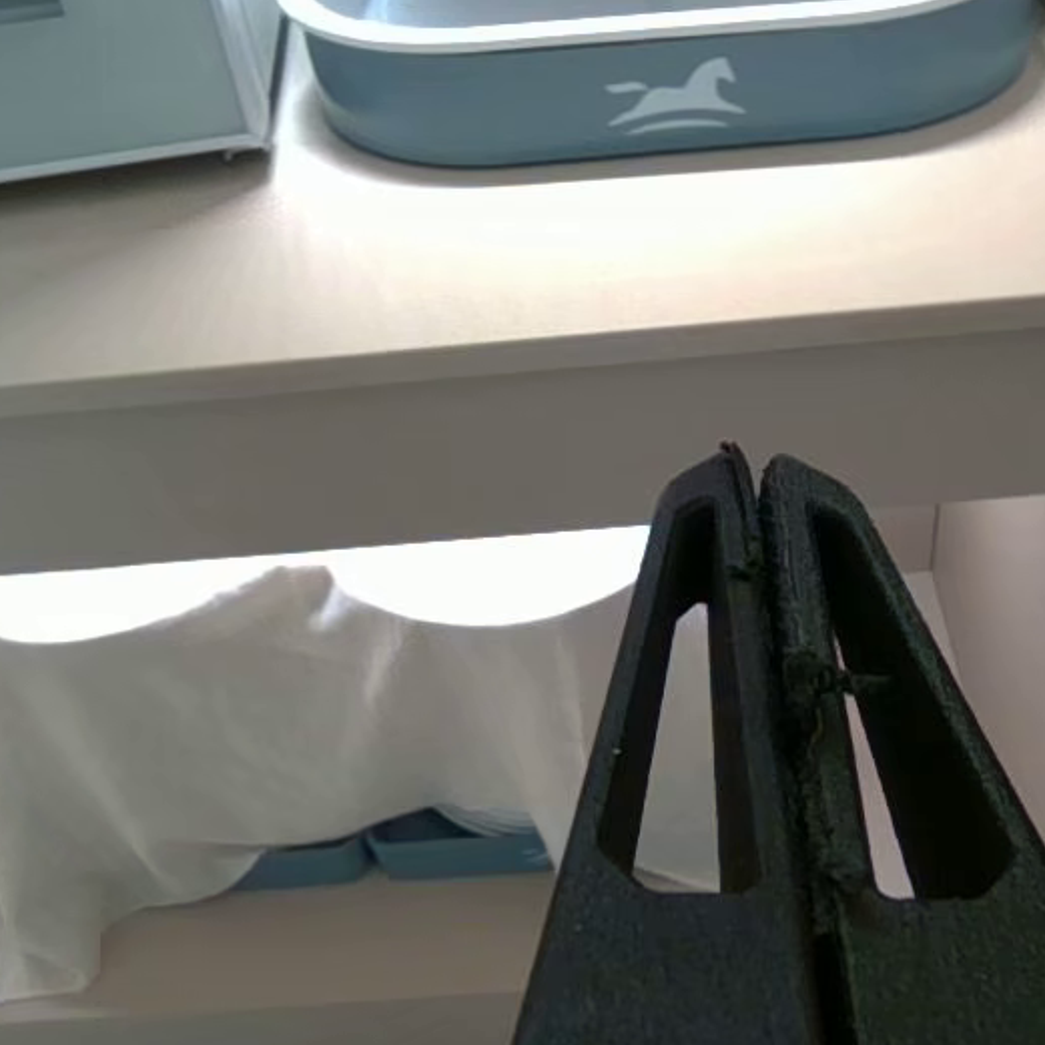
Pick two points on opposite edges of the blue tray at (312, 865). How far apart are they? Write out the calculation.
Physical size: about 8.3 cm
Edges: (243, 877), (368, 856)
Size in the image = sqrt((368 - 243)^2 + (877 - 856)^2) = 127 px
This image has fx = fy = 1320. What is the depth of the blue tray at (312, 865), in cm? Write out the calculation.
Distance from the camera = focal length * physical size / size in the image = 1320 * 8.3 / 127 = 86.3 cm
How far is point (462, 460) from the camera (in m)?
0.517
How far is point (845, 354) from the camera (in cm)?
48.4
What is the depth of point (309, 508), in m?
0.534
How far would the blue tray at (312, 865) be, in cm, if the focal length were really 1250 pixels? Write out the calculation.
Distance from the camera = focal length * physical size / size in the image = 1250 * 8.3 / 127 = 81.7 cm
